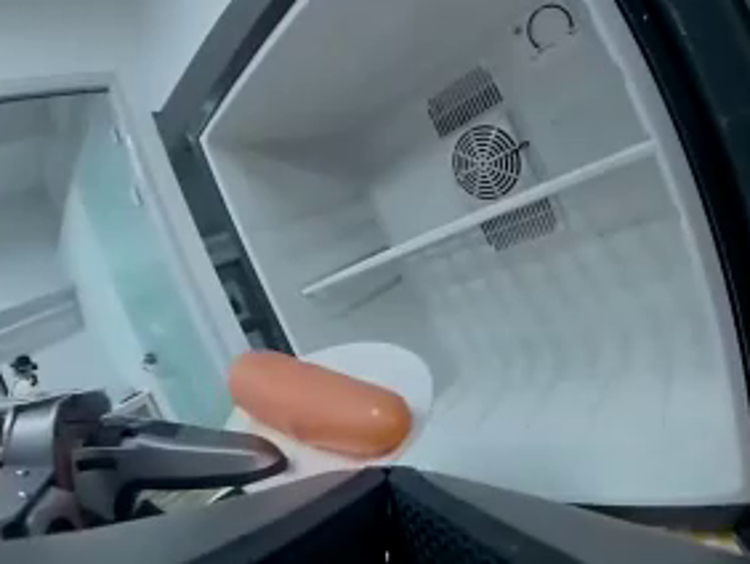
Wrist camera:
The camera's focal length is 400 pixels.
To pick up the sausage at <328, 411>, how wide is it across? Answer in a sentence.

My estimate is 3.9 centimeters.

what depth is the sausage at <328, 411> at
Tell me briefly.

Around 18.3 centimeters.

